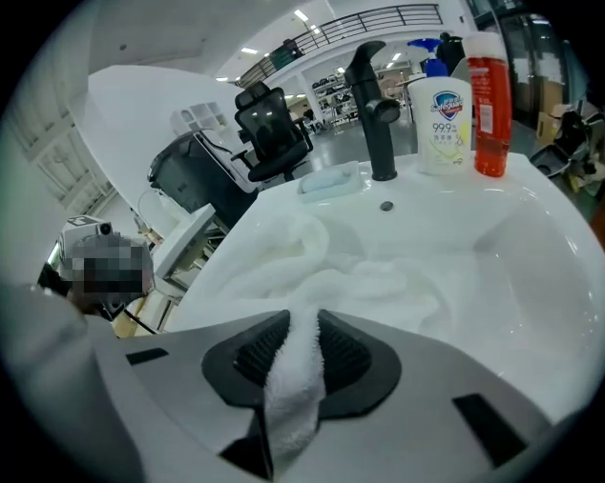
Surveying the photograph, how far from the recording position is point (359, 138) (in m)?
2.28

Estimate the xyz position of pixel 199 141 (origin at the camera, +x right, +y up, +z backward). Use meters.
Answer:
(-0.888, 0.863, -0.938)

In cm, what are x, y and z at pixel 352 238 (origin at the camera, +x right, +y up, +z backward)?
(6.2, 0.4, -17.2)

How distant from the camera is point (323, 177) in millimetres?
268

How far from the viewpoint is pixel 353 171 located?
0.24m

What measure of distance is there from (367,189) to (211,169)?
134.2 cm

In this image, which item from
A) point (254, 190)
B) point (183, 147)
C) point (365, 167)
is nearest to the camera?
point (365, 167)

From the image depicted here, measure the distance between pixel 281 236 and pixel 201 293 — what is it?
0.622 feet

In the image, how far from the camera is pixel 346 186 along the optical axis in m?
0.24

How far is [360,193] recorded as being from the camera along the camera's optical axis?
0.760 feet

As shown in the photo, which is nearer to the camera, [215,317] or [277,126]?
[215,317]

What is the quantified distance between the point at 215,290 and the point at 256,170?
45.33 inches

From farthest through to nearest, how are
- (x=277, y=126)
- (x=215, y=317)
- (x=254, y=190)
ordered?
(x=254, y=190) → (x=277, y=126) → (x=215, y=317)

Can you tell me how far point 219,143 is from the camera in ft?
3.68

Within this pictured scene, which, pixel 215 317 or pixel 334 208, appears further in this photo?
pixel 334 208

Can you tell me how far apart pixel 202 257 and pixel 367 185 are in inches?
43.83

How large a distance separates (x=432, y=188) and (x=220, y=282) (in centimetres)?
38.1

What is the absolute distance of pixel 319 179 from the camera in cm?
27.1

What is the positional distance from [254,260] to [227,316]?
0.316 feet

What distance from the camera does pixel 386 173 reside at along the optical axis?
0.687 feet

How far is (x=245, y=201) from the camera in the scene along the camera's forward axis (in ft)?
4.44

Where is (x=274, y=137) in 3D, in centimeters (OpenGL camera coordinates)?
(-27.2, 99.5, -118.7)

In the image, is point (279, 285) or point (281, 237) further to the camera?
point (281, 237)
